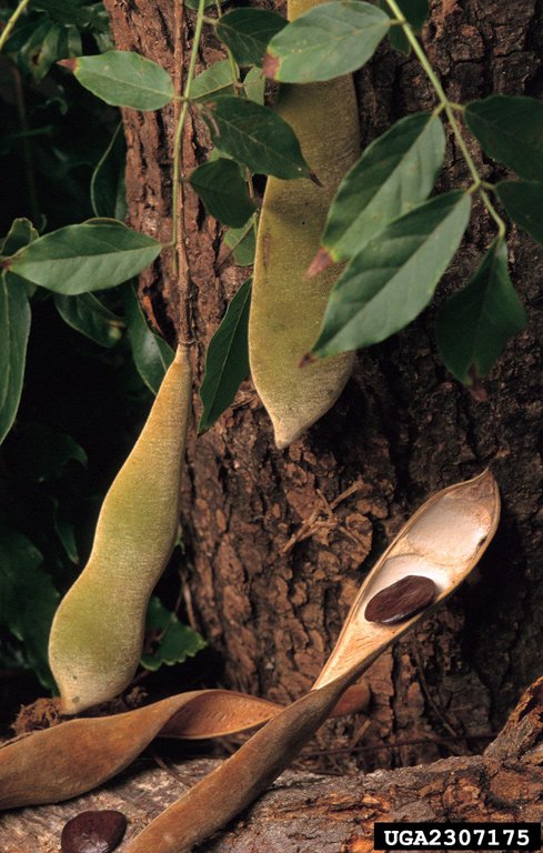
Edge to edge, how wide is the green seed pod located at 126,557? Around 2.3 cm
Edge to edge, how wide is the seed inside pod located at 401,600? Around 1.2 cm
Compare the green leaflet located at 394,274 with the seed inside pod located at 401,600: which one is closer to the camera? The green leaflet
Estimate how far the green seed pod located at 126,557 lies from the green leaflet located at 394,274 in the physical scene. Around 13.9 cm
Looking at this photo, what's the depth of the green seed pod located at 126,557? Around 42.4 cm
